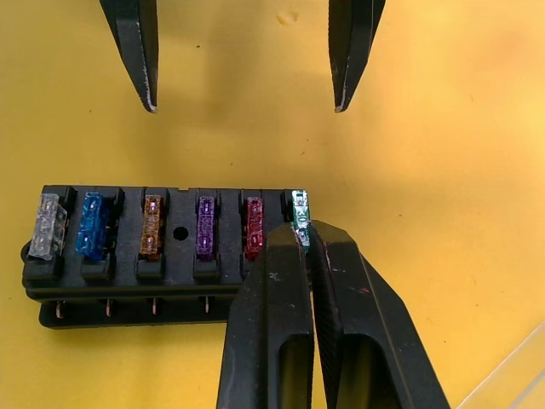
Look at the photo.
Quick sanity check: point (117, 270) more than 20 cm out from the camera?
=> nope
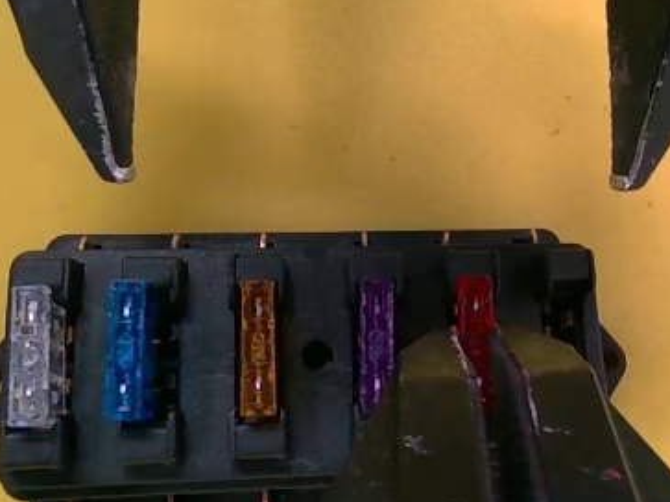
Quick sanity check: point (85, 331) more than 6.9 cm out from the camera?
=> yep
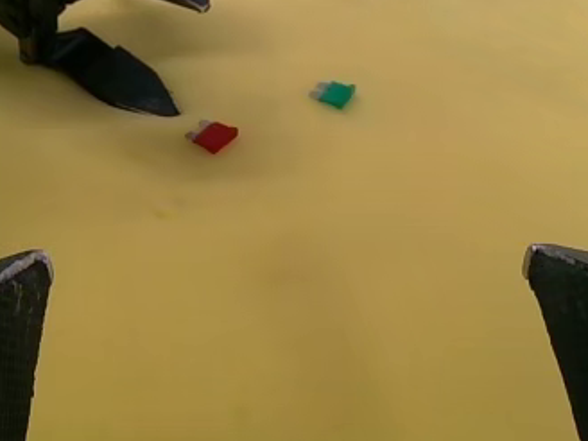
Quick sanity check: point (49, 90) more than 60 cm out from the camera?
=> nope
